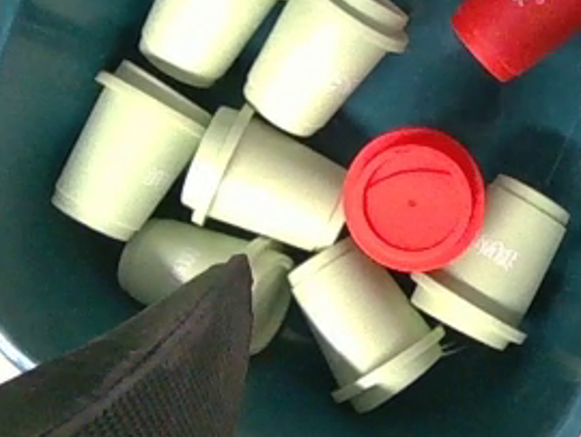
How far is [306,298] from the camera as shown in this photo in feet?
0.79

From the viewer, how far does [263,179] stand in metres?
0.23

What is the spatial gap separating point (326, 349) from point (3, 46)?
11.4 centimetres

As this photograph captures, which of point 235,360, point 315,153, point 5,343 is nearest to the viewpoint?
point 235,360

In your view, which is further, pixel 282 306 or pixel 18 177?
pixel 282 306

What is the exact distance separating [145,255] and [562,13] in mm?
132

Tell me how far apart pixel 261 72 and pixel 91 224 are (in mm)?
63

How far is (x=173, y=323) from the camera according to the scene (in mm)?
114

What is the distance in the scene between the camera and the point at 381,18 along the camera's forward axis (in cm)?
22.2

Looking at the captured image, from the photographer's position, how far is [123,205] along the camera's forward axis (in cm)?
24.2

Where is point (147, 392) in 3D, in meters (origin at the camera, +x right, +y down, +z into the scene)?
(-0.016, 0.020, 0.101)

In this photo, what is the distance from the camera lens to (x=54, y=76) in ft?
0.76

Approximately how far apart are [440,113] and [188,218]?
81mm

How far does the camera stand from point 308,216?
0.23m

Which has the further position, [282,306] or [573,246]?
[282,306]

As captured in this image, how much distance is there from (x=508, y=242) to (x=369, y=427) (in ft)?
0.21

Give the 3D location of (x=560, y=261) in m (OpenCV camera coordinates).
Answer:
(0.077, 0.012, 0.233)

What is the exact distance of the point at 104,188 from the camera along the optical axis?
240 millimetres

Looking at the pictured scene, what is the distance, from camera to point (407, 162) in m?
0.21

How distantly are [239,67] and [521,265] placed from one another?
0.10m

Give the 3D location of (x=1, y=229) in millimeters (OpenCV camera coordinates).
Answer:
(-71, 2, 227)

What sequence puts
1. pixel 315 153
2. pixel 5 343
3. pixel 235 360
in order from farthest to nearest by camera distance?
1. pixel 315 153
2. pixel 5 343
3. pixel 235 360
